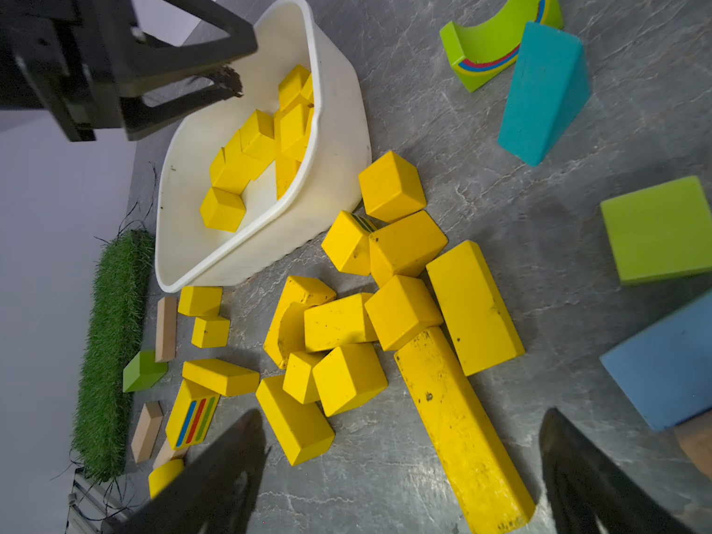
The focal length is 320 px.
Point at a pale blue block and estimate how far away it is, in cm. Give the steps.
Position in the image: (551, 86)
Edges: (510, 88), (583, 106)
Apparent size = √((583 - 510)² + (106 - 88)²) = 75 px
Actual size ≈ 3.7 cm
Depth = focal length × actual size / apparent size = 320 × 3.7 / 75 = 15.8 cm
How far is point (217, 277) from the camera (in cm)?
28.3
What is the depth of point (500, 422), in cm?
16.2
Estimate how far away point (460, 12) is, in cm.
21.8
